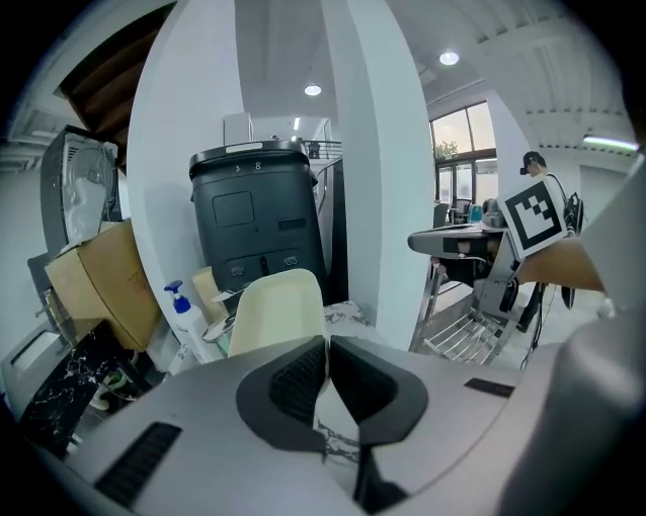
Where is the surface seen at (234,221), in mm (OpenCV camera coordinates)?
(-351, -147, 550)

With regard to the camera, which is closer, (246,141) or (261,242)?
(261,242)

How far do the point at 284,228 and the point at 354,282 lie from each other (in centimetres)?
36.8

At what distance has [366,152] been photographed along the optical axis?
368 millimetres

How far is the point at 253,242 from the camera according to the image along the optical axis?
0.593 m

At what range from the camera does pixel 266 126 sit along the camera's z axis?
4.002m

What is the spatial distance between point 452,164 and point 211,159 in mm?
6415

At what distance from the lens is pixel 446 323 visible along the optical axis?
897 millimetres

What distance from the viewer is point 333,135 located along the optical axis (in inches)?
164.60

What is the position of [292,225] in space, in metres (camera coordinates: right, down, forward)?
(-0.130, -0.139, 0.628)

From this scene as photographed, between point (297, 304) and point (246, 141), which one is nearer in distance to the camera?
point (297, 304)

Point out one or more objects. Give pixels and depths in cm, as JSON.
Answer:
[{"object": "soap dish", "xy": [276, 311], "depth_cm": 13.8}]

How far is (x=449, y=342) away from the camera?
752mm

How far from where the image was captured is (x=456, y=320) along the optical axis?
903mm

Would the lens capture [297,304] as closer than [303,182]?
Yes

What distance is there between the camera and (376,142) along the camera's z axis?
31.7 centimetres

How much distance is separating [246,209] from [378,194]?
1.579 feet

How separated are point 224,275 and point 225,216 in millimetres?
254
